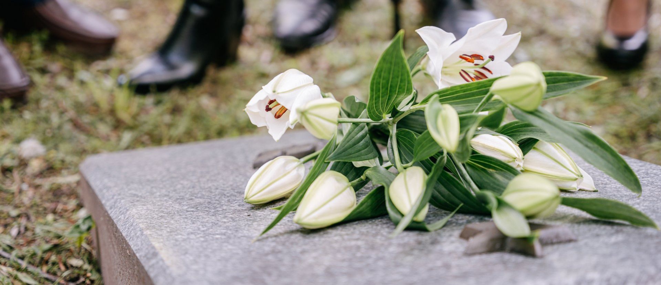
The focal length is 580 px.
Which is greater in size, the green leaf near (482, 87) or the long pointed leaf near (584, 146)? green leaf
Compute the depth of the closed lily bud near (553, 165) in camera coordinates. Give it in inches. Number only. 27.3
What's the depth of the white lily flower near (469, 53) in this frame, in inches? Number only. 28.3
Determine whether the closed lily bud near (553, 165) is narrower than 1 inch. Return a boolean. false
